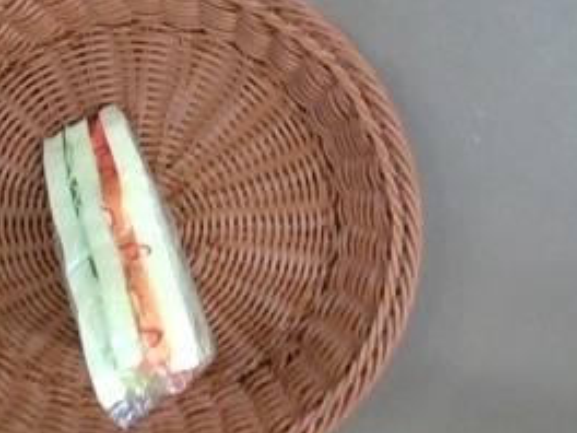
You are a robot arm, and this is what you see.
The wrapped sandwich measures 5.5 cm across.
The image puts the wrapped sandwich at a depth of 37.8 cm.
